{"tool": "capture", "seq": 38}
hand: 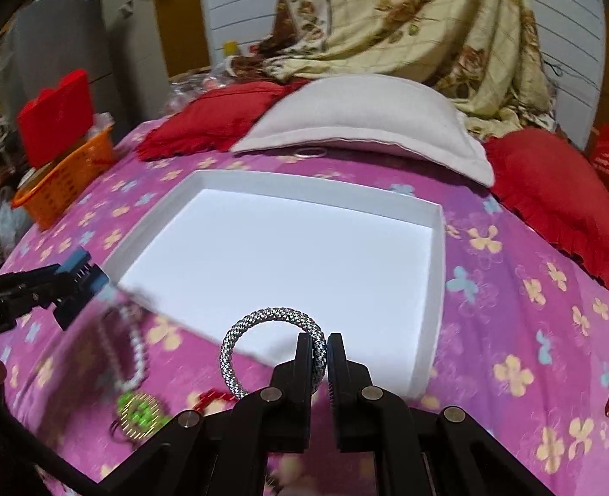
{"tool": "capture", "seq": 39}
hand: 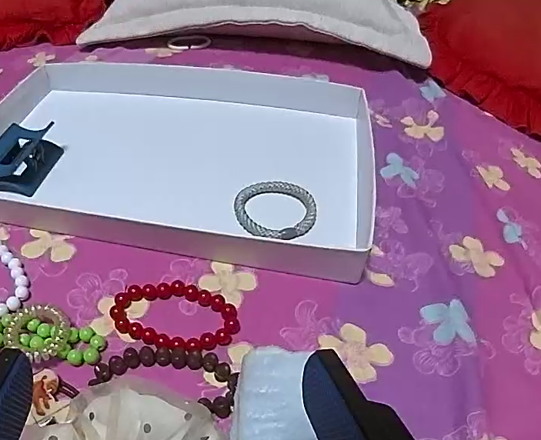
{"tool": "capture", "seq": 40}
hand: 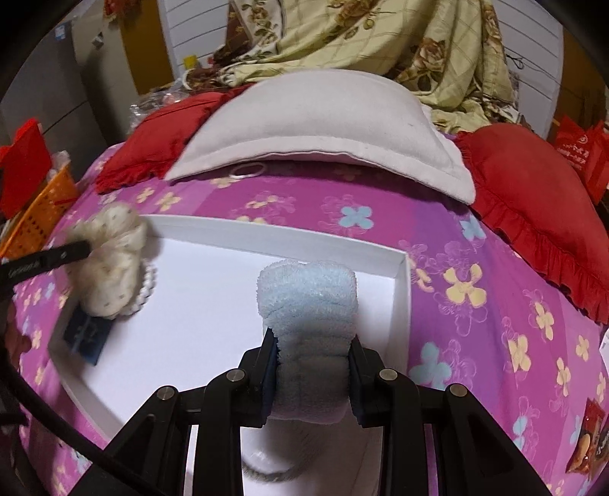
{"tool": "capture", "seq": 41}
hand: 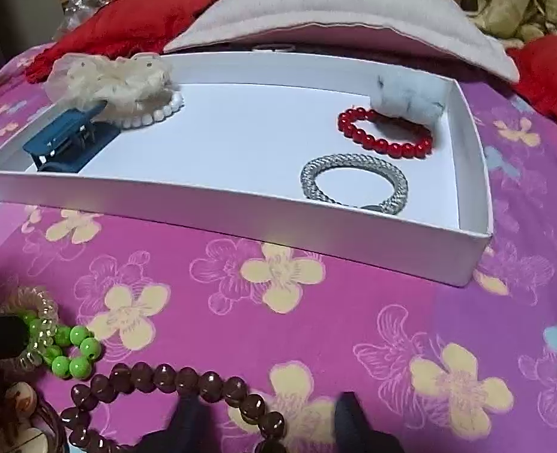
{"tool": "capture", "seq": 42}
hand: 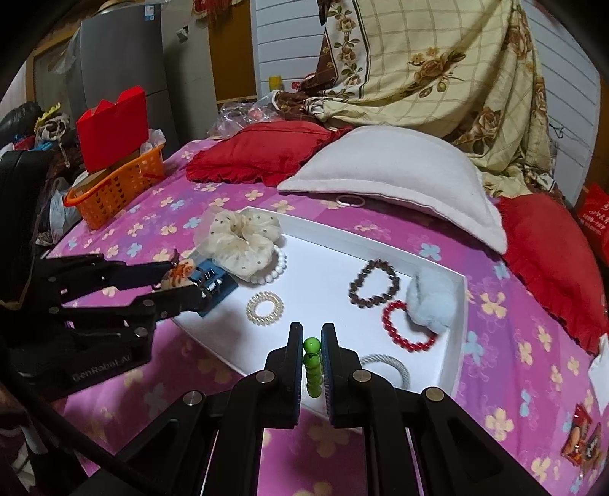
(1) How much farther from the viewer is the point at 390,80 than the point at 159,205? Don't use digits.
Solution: fifteen centimetres
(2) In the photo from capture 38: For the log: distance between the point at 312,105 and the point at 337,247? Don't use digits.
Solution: twenty-six centimetres
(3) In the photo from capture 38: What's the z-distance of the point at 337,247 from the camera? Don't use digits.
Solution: twenty-seven centimetres
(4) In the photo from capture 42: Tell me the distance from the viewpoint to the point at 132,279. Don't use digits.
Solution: fourteen centimetres
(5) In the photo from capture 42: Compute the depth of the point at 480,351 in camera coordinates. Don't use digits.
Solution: twenty-one centimetres
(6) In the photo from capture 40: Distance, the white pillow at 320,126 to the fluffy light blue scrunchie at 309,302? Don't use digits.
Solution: twenty-one centimetres
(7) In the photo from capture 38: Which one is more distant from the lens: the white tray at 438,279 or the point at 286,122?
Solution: the point at 286,122
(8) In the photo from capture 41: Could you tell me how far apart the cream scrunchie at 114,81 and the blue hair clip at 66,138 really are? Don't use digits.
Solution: seven centimetres
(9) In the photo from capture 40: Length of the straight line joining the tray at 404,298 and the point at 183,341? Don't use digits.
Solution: seventeen centimetres
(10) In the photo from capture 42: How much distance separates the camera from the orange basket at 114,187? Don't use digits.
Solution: forty centimetres
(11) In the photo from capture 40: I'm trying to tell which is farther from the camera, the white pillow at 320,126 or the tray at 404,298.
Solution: the white pillow
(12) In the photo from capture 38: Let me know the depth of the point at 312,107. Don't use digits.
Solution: thirty-nine centimetres
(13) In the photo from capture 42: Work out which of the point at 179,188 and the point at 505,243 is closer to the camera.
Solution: the point at 505,243
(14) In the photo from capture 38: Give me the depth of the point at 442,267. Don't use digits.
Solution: twenty centimetres
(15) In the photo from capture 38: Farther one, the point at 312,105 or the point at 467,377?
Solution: the point at 312,105
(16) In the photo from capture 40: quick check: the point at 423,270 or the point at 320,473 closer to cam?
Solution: the point at 320,473
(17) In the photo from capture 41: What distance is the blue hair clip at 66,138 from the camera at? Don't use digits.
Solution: twenty-four centimetres
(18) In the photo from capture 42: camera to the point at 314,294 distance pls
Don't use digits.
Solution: twenty-seven centimetres
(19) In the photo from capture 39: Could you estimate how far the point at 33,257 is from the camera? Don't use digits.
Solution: thirty centimetres
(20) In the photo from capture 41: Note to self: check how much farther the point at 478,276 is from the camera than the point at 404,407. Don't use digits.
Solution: four centimetres
